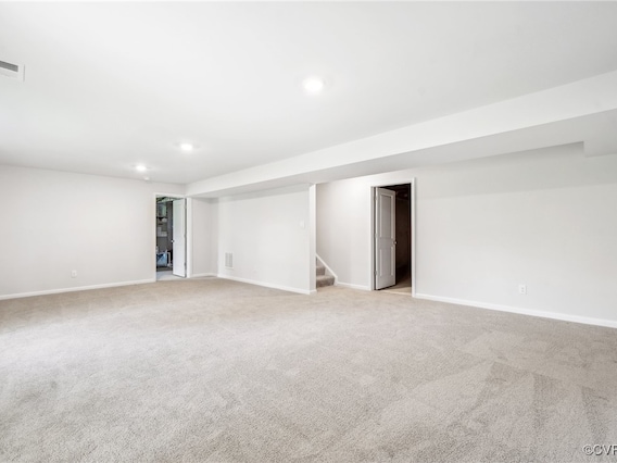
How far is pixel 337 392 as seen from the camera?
2.17 meters

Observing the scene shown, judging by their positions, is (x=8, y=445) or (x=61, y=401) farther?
(x=61, y=401)

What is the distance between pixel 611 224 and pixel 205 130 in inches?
196

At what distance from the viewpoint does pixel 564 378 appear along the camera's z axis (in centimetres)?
239

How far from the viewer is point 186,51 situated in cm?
201

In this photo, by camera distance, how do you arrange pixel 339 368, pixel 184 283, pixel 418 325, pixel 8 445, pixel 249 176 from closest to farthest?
pixel 8 445, pixel 339 368, pixel 418 325, pixel 249 176, pixel 184 283

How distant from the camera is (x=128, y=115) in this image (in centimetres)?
308

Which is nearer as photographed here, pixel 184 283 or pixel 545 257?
pixel 545 257

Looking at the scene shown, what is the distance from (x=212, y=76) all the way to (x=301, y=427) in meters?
2.53

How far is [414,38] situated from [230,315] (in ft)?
12.1

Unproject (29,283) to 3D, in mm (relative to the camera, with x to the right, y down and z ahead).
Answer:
(-5085, 939, 5423)

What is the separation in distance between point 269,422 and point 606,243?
14.5 ft

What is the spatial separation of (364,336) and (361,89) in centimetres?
249

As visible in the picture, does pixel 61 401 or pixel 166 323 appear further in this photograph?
pixel 166 323

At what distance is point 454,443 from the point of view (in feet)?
5.46

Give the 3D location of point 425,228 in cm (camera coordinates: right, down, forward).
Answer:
(199, -5, 521)

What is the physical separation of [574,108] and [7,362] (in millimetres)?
5282

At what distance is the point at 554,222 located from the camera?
405 centimetres

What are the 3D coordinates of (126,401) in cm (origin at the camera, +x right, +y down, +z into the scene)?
(-125, 116, 205)

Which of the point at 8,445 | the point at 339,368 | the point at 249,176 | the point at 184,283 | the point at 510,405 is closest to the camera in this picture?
the point at 8,445

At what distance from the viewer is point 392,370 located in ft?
8.30

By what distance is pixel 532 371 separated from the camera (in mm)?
2521

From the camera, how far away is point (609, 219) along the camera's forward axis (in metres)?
3.72
